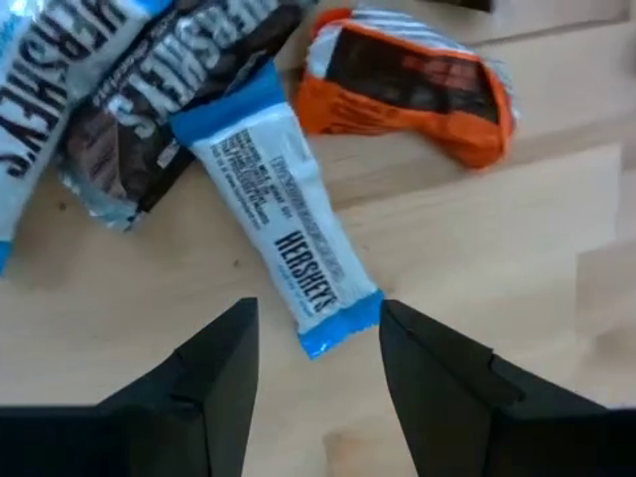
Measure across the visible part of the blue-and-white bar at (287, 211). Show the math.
Physical size ≈ 8.9 cm
Endpoints: (223, 96), (356, 332)
Size in the image = sqrt((356 - 223)^2 + (332 - 96)^2) = 271 px
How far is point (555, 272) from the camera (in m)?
0.181
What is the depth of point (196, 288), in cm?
14.0
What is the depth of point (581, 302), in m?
0.190
